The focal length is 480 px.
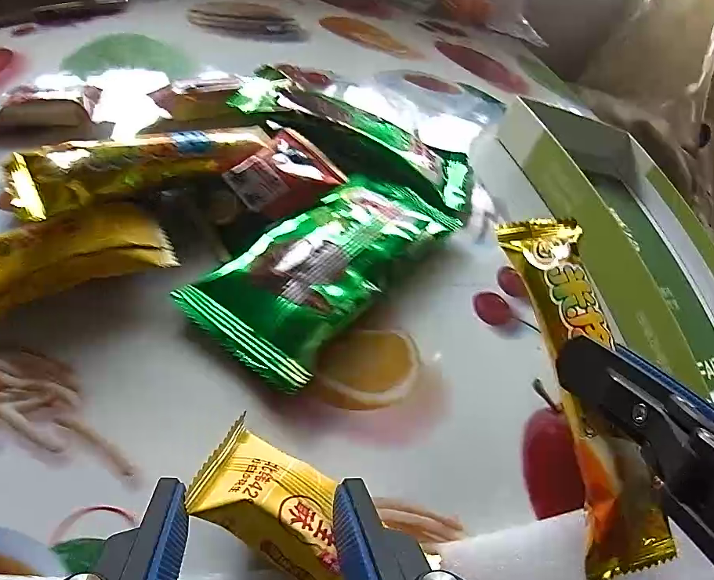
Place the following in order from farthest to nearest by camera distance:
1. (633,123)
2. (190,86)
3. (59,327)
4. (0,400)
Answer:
(633,123) → (190,86) → (59,327) → (0,400)

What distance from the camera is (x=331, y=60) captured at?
1.076 ft

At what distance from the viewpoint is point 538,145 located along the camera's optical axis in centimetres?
28.8

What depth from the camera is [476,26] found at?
0.525 metres

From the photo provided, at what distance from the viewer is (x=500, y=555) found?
0.468 ft

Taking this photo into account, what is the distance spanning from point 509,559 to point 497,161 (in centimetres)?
24.0

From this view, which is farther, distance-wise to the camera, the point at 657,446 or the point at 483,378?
the point at 483,378

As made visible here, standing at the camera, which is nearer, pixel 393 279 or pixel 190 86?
pixel 393 279

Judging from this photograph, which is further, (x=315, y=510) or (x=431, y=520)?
(x=431, y=520)

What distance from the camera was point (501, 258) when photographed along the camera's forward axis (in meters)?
0.239

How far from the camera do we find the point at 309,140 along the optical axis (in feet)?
0.766

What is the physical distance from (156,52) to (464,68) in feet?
0.868

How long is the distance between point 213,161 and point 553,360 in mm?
149

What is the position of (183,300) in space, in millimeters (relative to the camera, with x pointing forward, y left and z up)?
(159, 60, -3)

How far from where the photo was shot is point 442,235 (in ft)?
0.716

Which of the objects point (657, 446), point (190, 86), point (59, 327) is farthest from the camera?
point (190, 86)

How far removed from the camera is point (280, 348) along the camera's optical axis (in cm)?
15.6

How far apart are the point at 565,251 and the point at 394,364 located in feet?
0.260

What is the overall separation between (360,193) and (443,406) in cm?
9.9

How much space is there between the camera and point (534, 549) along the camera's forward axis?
148 millimetres

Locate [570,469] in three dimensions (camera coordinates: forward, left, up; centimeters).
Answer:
(17.8, -9.3, -6.9)

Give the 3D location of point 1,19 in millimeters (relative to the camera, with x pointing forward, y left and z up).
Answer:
(277, 272, 248)

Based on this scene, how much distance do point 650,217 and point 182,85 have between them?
0.355 metres
